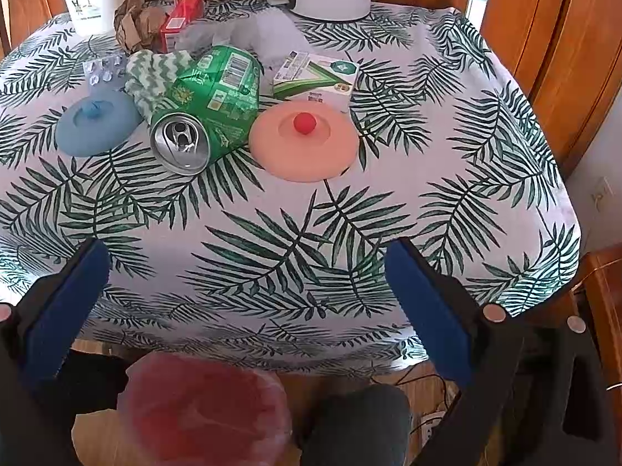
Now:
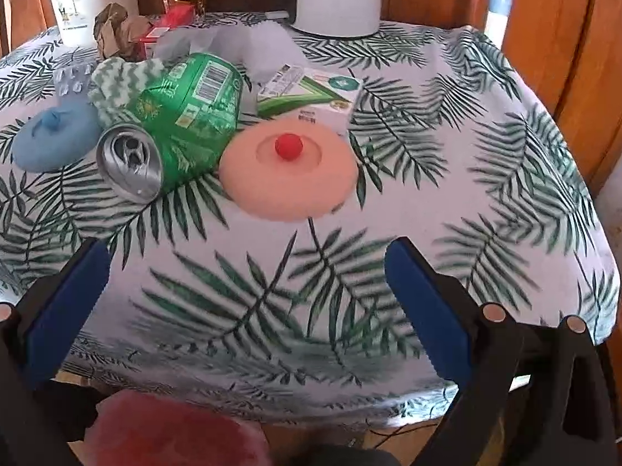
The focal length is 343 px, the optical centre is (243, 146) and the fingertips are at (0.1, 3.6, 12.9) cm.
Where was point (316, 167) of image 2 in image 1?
[326, 139]
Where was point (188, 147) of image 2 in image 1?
[222, 127]
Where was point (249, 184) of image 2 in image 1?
[275, 155]
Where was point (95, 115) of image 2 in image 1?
[132, 102]
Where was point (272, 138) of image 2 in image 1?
[290, 117]
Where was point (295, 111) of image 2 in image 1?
[305, 93]
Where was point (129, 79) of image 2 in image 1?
[161, 69]
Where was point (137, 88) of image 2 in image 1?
[169, 77]
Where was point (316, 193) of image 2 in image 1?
[328, 160]
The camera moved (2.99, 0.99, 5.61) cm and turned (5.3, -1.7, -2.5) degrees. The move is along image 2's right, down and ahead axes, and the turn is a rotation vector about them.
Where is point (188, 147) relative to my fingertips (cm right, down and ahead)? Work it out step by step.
Match in image 1: (222, 127)
Lens distortion: small
With the camera's turn undone = (222, 127) rotated by (-5.3, 1.7, 2.5) degrees = (232, 158)
Shift in x = 232 - 188 = 44 px
Pixels from centre = 232 - 243 = -11 px
Depth = (focal length · move right - pixels from centre · move ahead) / shift = (343 · 2.99 - (-11) · 5.61) / 44 = (1025.57 - (-61.71)) / 44 = 1087.28 / 44 = 24.7 cm
Right of the camera = (x - centre x) · depth / focal length = (188 - 243) · 24.7 / 343 = -4.0 cm
Down from the camera = (y - centre y) · depth / focal length = (147 - 146) · 24.7 / 343 = 0.1 cm
From the fingertips = (right, down, depth) - fingertips = (-4.0, 0.1, 24.7) - (0.1, 3.6, 12.9) = (-4.1, -3.5, 11.8) cm
If I closed now, would that point be between the fingertips? no
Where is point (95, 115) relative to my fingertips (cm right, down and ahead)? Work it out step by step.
Match in image 1: (132, 102)
Lens distortion: too large to triangulate
Depth by eye ≈ 29.0 cm
Right of the camera ≈ -13.4 cm
Down from the camera ≈ -2.8 cm
From the fingertips = (right, down, depth) - fingertips = (-13.4, -2.8, 29.0) - (0.1, 3.6, 12.9) = (-13.5, -6.4, 16.1) cm
If I closed now, would that point be between the fingertips? no
